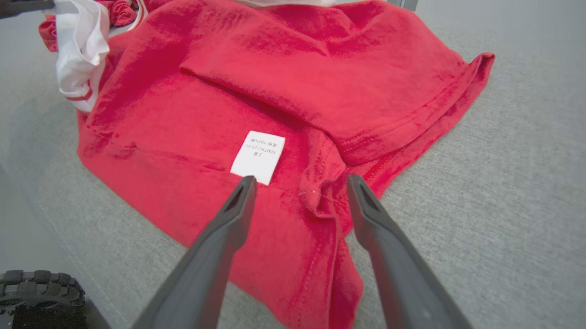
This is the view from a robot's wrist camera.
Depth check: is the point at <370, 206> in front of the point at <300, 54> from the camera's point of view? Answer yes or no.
yes

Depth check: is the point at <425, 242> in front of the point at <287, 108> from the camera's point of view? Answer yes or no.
yes

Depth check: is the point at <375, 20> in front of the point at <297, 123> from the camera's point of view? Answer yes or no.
no

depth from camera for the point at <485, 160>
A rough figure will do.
The camera is 0.14 metres from the point at <485, 160>.

